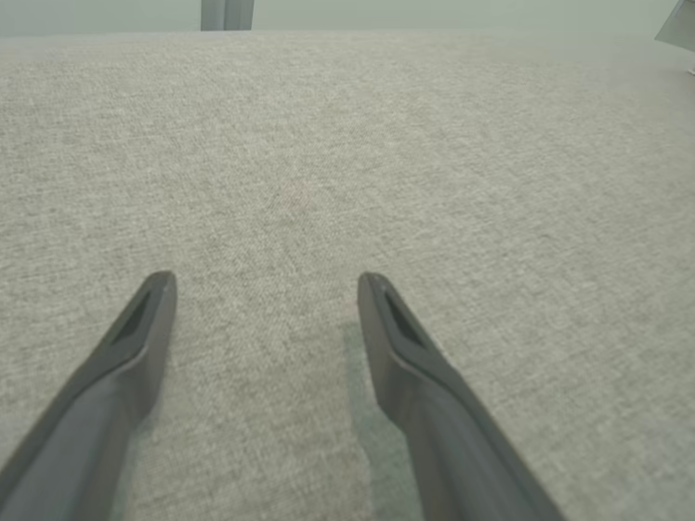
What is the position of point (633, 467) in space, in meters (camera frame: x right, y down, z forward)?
(0.061, 0.045, 0.109)

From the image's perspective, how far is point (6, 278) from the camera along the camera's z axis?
96 millimetres

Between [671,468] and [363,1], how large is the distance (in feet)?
2.270

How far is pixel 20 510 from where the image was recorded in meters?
0.050

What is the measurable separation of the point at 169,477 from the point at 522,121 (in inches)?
8.27

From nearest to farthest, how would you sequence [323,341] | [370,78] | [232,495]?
1. [232,495]
2. [323,341]
3. [370,78]

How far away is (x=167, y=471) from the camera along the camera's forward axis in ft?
0.260

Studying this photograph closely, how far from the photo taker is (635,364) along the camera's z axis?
130 mm

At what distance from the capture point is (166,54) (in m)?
0.207

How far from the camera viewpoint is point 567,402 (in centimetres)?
11.6

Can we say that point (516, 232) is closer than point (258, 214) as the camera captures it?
No

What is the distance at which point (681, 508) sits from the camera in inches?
4.16

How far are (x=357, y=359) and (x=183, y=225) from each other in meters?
0.061

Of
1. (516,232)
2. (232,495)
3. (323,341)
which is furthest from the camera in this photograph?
(516,232)

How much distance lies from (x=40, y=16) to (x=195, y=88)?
16.39 inches

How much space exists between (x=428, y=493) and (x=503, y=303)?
0.071 metres

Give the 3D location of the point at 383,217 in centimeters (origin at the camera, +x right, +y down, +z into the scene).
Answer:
(1.1, -1.4, 14.7)

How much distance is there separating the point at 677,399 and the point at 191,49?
0.231m

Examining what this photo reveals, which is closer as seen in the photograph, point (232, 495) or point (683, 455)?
point (232, 495)

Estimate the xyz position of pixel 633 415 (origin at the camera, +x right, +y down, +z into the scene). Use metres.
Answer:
(0.066, 0.036, 0.119)

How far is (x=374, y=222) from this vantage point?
145mm

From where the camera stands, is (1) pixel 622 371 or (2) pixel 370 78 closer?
(1) pixel 622 371

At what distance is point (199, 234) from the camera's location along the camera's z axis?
12.3 centimetres
